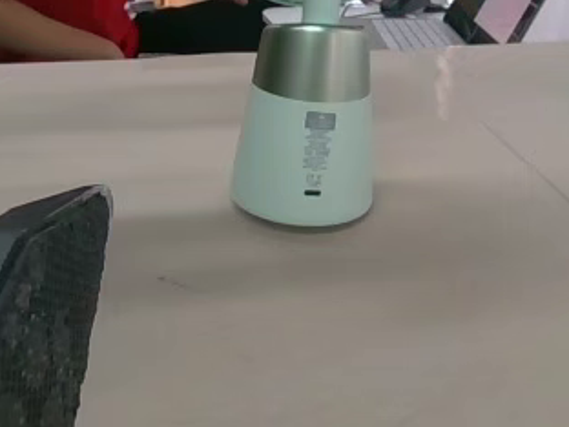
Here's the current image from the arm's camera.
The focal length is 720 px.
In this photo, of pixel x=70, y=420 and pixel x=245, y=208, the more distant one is pixel x=245, y=208.
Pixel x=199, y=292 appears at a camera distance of 13.2 inches.
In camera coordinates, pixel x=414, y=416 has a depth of 10.7 inches.
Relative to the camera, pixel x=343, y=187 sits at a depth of 15.1 inches.
